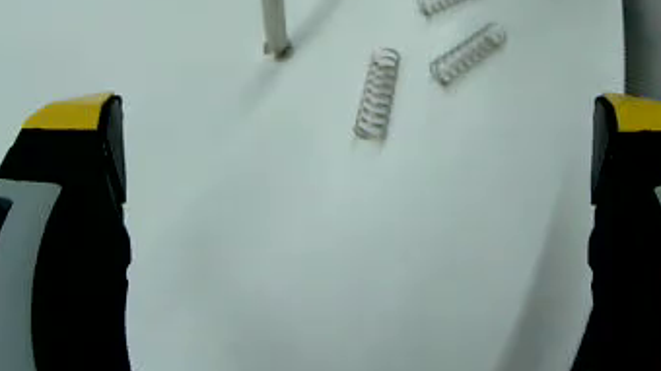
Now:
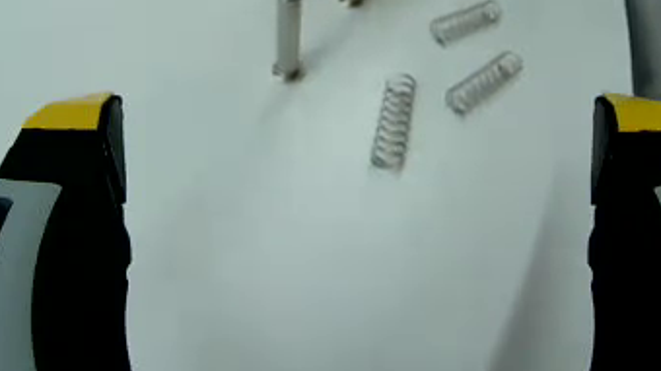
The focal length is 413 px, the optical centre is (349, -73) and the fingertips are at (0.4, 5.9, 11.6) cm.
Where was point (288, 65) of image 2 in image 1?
[278, 44]
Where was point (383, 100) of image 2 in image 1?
[368, 73]
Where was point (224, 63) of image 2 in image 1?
[217, 47]
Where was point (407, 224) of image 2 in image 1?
[390, 195]
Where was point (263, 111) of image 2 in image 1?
[253, 92]
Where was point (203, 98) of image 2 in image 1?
[197, 82]
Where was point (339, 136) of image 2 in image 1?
[325, 114]
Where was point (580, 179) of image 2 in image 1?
[580, 174]
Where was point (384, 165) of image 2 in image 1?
[367, 136]
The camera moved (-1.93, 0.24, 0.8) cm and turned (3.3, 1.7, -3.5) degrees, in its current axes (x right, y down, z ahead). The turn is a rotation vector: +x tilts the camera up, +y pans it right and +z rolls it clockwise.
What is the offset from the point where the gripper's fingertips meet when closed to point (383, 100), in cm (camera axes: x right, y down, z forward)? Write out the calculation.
Match in image 1: (368, 73)
Lens distortion: small
Corrected for the turn = (368, 73) rotated by (-3.3, -1.7, 3.5) degrees = (346, 101)
Disparity in x = 346 - 383 = -37 px
Pixels from centre = 346 - 349 = -3 px
Depth = (focal length * move right - pixels from centre * move ahead) / disparity = (413 * (-1.93) - (-3) * 0.8) / (-37) = (-797.09 - (-2.4)) / (-37) = -794.69 / (-37) = 21.5 cm
Right of the camera: about 1.9 cm
Down from the camera: about 9.6 cm
Offset = (right, down, depth) - fingertips = (1.9, 9.6, 21.5) - (0.4, 5.9, 11.6) = (1.5, 3.7, 9.9) cm
Is that point where the fingertips would close? no
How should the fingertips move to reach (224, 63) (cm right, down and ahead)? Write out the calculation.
Match in image 1: (217, 47)
Lens distortion: large, but it has little effect on this depth
Corrected for the turn = (217, 47) rotated by (-3.3, -1.7, 3.5) degrees = (193, 66)
Disparity in x = 193 - 224 = -31 px
Pixels from centre = 193 - 349 = -156 px
Depth = (focal length * move right - pixels from centre * move ahead) / disparity = (413 * (-1.93) - (-156) * 0.8) / (-31) = (-797.09 - (-124.8)) / (-31) = -672.29 / (-31) = 21.7 cm
Right of the camera: about -7.1 cm
Down from the camera: about 7.7 cm
Offset = (right, down, depth) - fingertips = (-7.1, 7.7, 21.7) - (0.4, 5.9, 11.6) = (-7.5, 1.8, 10.1) cm
Is that point where the fingertips would close? no
